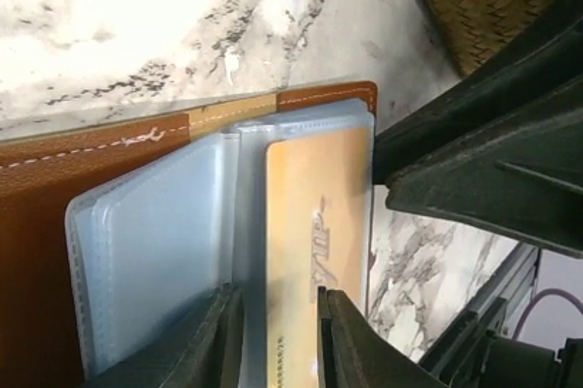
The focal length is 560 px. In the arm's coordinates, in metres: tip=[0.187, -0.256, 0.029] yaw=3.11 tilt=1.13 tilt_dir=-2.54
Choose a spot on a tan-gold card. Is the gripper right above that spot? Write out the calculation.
Tan-gold card: at (319, 175)
Spot straight below the gripper: (266, 299)
Offset right in the image ~ 0.025 m
Offset up in the image ~ 0.030 m
Image right, in the arm's axes = (cos(yaw), sin(yaw)) = (cos(3.11), sin(3.11)) = (-1.000, 0.032)
Image up, in the arm's axes = (-sin(yaw), cos(yaw)) = (-0.032, -1.000)
Move = offset right * image right + offset up * image up = 0.025 * (-1.000, 0.032) + 0.030 * (-0.032, -1.000) = (-0.026, -0.029) m
Target = tip + move = (0.187, -0.256) + (-0.026, -0.029) = (0.161, -0.285) m
Distance to move = sqrt((-0.026)**2 + (-0.029)**2) = 0.039 m
Lined up (within 0.02 m)? 0.039 >= 0.02, so no
